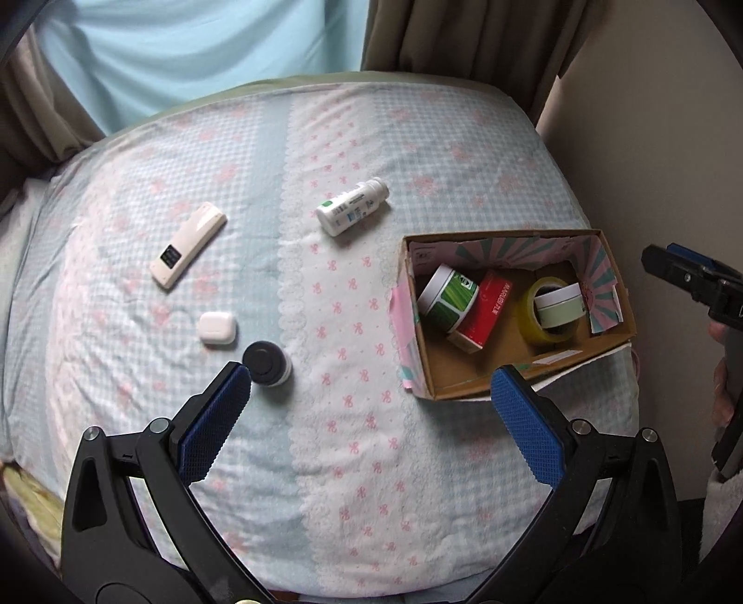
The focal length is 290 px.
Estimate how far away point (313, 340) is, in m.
0.360
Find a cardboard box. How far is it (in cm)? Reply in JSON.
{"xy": [548, 366], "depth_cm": 26.7}
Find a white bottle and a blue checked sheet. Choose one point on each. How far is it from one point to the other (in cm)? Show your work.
White bottle: pixel (351, 206), depth: about 38.7 cm
Blue checked sheet: pixel (352, 325), depth: about 36.9 cm
Offset in the image plane: about 16.0 cm
Depth offset = 38.7 - 36.9 = 1.8 cm
Total distance = sqrt(offset in the image plane^2 + depth offset^2) = sqrt(16.0^2 + 1.8^2) = 16.1 cm
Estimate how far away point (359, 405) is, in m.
0.331
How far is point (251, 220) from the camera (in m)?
0.420
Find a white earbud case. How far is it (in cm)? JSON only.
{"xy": [217, 327], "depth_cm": 34.0}
